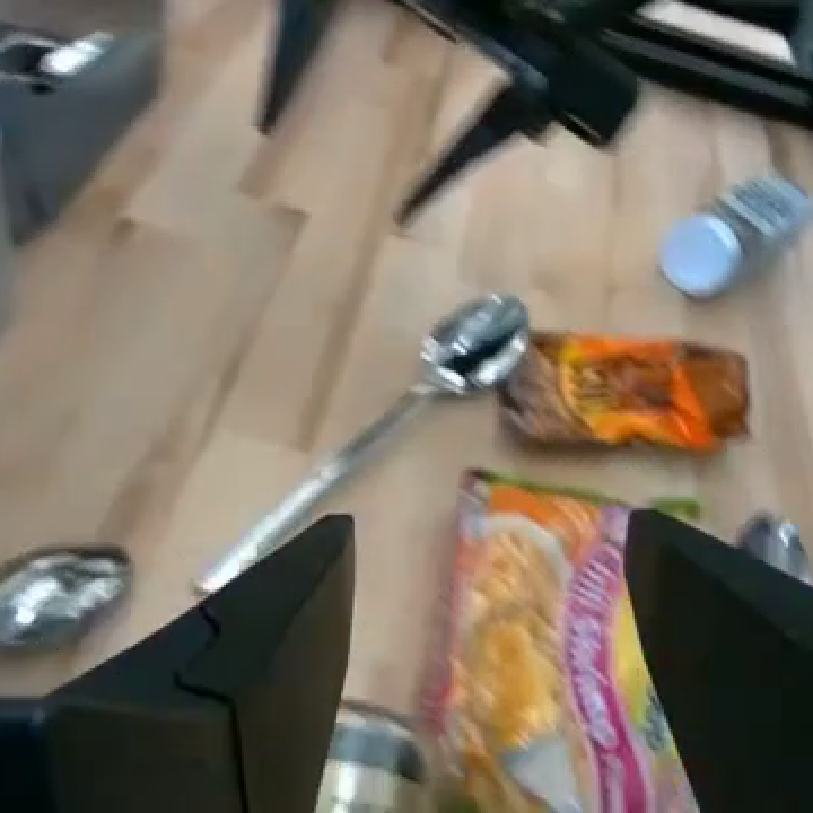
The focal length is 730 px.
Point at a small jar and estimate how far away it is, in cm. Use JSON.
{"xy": [723, 245], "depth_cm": 41.3}
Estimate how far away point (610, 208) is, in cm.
47.5
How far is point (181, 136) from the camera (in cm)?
42.3
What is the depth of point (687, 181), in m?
0.518
